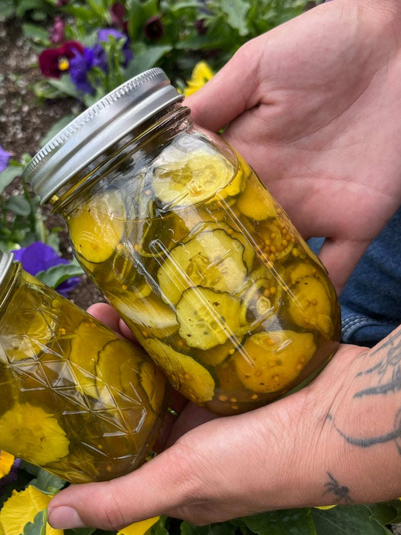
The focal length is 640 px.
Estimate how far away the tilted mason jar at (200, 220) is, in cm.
23.8
